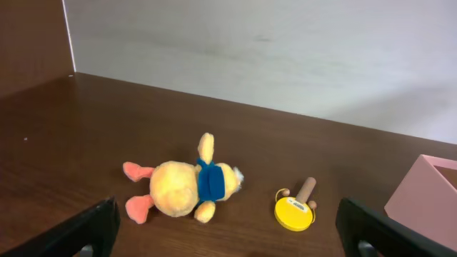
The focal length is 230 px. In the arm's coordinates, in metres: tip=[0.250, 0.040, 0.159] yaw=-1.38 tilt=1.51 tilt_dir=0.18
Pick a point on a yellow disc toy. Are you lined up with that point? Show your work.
Yellow disc toy: pixel (294, 214)
Where the gripper would land if lowered straight down: below the picture
Offset right in the picture ~ 0.112 m
Offset up in the picture ~ 0.147 m
Picture right, in the arm's axes = (cos(yaw), sin(yaw)) = (cos(-1.38), sin(-1.38)) = (0.190, -0.982)
Picture up, in the arm's axes = (-sin(yaw), cos(yaw)) = (0.982, 0.190)
Move = offset right * picture right + offset up * picture up = 0.112 * (0.190, -0.982) + 0.147 * (0.982, 0.190) = (0.166, -0.082) m
New position = tip + move = (0.250, 0.040) + (0.166, -0.082) = (0.416, -0.042) m
Distance to move = sqrt(0.166**2 + (-0.082)**2) = 0.185 m
Lined up (within 0.02 m)? 0.185 >= 0.02, so no
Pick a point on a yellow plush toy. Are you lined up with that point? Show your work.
Yellow plush toy: pixel (188, 185)
Where the gripper would land if lowered straight down: below the picture
Offset right in the picture ~ -0.031 m
Offset up in the picture ~ 0.136 m
Picture right, in the arm's axes = (cos(yaw), sin(yaw)) = (cos(-1.38), sin(-1.38)) = (0.190, -0.982)
Picture up, in the arm's axes = (-sin(yaw), cos(yaw)) = (0.982, 0.190)
Move = offset right * picture right + offset up * picture up = -0.031 * (0.190, -0.982) + 0.136 * (0.982, 0.190) = (0.128, 0.056) m
New position = tip + move = (0.250, 0.040) + (0.128, 0.056) = (0.378, 0.096) m
Distance to move = sqrt(0.128**2 + 0.056**2) = 0.140 m
Lined up (within 0.02 m)? 0.140 >= 0.02, so no
